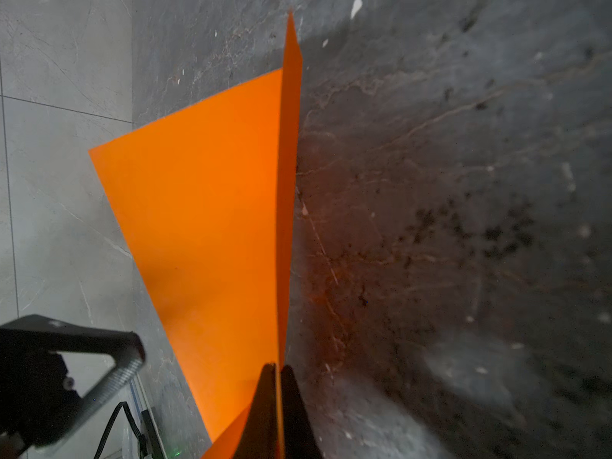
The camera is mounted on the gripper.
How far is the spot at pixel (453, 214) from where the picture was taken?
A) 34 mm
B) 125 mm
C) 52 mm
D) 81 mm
D
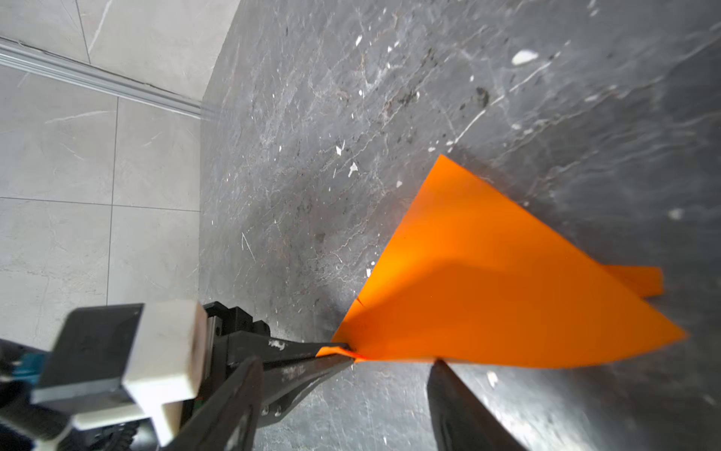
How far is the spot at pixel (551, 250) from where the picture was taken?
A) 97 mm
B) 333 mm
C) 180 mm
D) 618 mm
A
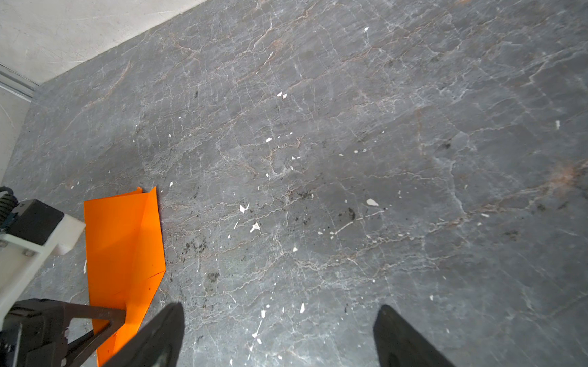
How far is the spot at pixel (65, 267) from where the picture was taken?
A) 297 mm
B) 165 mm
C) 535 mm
A
